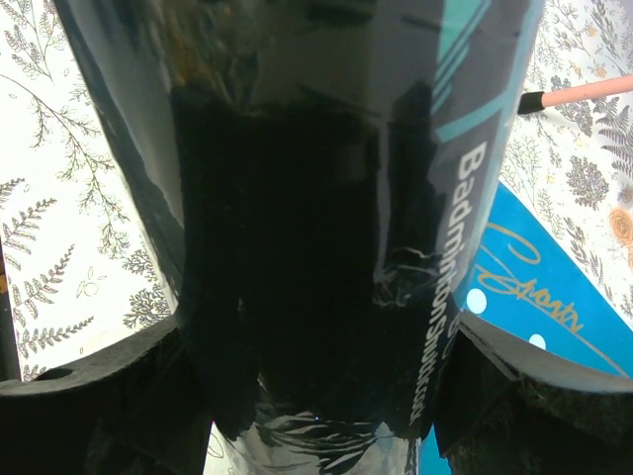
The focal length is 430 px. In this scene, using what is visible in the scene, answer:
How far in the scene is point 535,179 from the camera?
0.40m

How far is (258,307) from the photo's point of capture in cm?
6.4

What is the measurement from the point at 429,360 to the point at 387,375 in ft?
0.04

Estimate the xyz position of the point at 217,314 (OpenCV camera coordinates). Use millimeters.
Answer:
(-16, 12, 69)

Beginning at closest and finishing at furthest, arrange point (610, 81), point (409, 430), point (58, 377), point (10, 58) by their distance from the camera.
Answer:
point (58, 377)
point (409, 430)
point (10, 58)
point (610, 81)

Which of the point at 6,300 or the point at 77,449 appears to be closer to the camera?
the point at 77,449

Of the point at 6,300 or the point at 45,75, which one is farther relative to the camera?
the point at 45,75

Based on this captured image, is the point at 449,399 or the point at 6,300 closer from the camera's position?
the point at 449,399

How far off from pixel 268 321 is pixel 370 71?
0.04 m

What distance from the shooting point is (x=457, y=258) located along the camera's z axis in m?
0.07

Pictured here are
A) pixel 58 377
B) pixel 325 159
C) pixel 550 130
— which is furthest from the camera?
pixel 550 130

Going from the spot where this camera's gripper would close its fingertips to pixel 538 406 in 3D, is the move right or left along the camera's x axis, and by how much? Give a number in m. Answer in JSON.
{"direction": "right", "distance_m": 0.031}

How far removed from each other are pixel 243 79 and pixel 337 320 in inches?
1.43

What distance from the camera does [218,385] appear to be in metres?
0.09

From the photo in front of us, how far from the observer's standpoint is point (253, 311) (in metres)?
0.07

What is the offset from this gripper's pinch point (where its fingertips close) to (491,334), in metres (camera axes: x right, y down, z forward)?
(0.037, 0.002, -0.054)

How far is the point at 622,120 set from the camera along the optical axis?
1.586ft

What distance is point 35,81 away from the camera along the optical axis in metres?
0.26

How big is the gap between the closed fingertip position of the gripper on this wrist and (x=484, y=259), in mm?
226

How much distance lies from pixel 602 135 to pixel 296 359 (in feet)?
1.72

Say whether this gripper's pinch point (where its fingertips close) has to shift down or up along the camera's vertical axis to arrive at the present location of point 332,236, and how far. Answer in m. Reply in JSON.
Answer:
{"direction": "up", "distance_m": 0.020}

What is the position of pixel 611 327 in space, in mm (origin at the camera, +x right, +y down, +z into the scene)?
(253, 77, 358)

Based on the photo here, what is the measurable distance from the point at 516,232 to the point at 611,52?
34.0 centimetres

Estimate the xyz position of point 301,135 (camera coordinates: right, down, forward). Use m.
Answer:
(-0.002, -0.012, 0.049)

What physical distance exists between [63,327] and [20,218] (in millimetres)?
65

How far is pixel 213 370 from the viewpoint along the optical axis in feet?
0.27

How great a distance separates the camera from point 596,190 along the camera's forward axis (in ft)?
1.42
